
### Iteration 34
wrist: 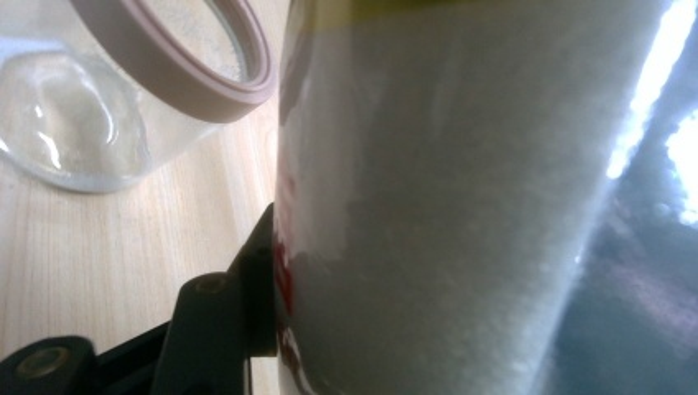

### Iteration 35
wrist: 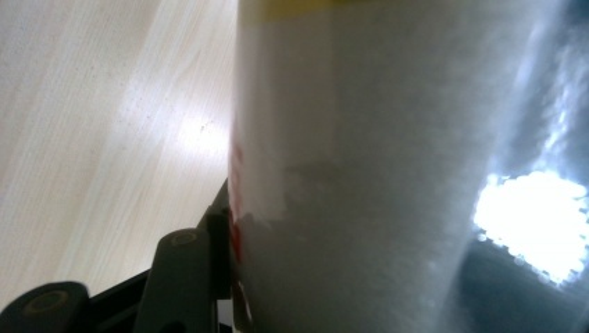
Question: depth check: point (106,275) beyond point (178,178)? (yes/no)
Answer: no

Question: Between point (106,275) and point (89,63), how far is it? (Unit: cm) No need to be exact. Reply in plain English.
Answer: About 17 cm, straight-line.

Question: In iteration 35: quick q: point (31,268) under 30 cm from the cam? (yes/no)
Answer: yes

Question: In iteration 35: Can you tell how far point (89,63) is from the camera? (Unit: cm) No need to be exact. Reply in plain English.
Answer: It's roughly 17 cm from the lens.

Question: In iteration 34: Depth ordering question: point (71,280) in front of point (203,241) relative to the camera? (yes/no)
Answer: yes

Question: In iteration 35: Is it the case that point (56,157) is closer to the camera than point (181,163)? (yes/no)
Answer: yes

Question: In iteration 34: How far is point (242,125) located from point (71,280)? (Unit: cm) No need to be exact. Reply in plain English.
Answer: Just about 17 cm.

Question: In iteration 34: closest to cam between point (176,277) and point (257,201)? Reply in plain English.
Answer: Point (176,277) is in front.

